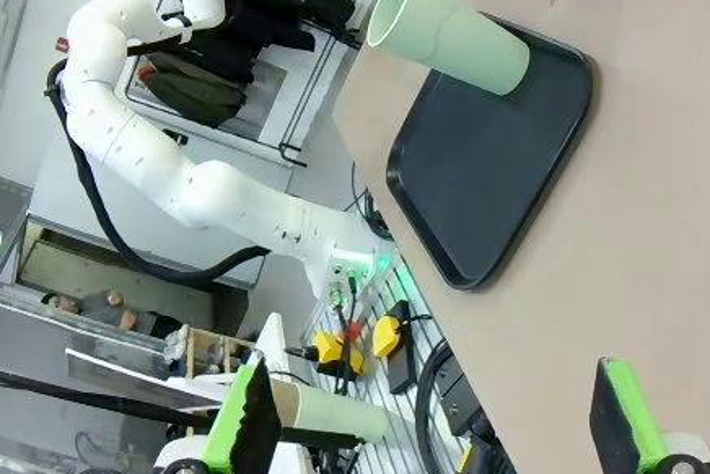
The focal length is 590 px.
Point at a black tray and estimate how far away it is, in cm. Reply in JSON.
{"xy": [476, 157], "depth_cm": 64.9}
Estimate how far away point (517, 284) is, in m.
0.522
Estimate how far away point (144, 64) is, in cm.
393.5
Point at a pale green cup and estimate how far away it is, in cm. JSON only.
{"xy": [422, 21], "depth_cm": 54.2}
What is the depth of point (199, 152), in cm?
434.3
